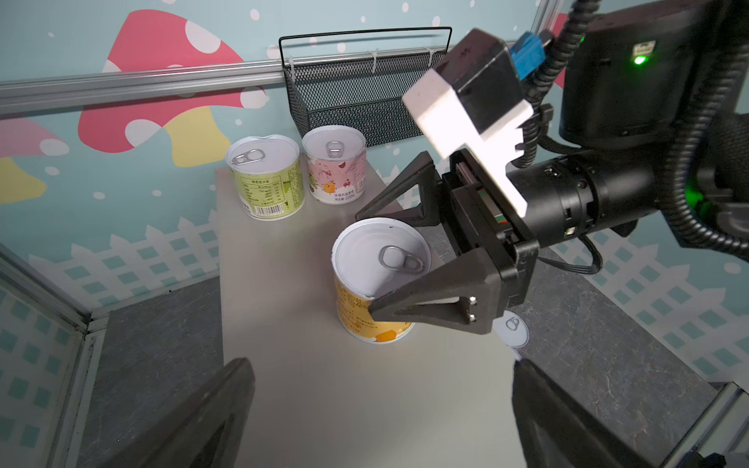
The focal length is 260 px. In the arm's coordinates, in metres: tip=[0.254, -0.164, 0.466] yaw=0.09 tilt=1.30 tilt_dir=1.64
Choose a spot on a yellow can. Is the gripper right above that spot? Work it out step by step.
Yellow can: at (354, 310)
Spot straight below the gripper: (368, 446)
Gap right in the picture ~ -0.013 m
Gap up in the picture ~ 0.066 m
Picture right, in the arm's axes = (cos(yaw), sin(yaw)) = (cos(0.09), sin(0.09)) = (0.996, 0.090)
Picture up, in the arm's axes = (-sin(yaw), cos(yaw)) = (-0.090, 0.996)
Move = gap right * picture right + gap up * picture up = -0.013 * (0.996, 0.090) + 0.066 * (-0.090, 0.996) = (-0.019, 0.065) m
Goal = tip + move = (0.254, -0.164) + (-0.019, 0.065) = (0.235, -0.099) m
Distance to move = sqrt((-0.019)**2 + 0.065**2) = 0.068 m
Lined up (within 0.02 m)? 0.068 >= 0.02, so no
